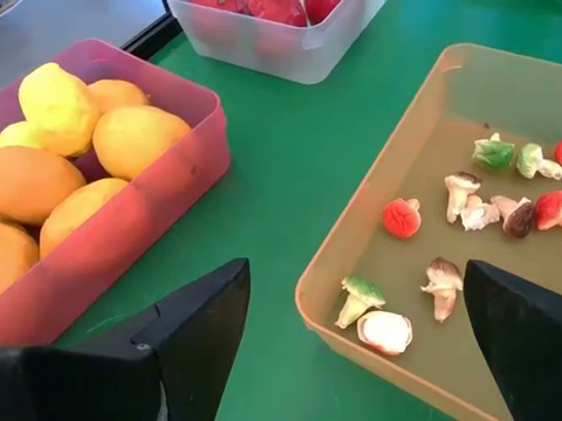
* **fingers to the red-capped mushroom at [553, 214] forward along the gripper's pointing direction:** 151 millimeters
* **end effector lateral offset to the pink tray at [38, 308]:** 183 millimeters to the left
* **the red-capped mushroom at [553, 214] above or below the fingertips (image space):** above
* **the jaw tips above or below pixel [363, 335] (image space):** above
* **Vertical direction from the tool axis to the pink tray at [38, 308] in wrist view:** down
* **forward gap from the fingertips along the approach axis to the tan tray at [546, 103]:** 211 millimeters
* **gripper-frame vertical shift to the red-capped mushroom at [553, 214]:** 35 millimeters down
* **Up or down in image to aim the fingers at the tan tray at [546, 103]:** up
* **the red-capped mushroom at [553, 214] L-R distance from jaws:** 157 millimeters to the right
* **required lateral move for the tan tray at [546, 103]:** right
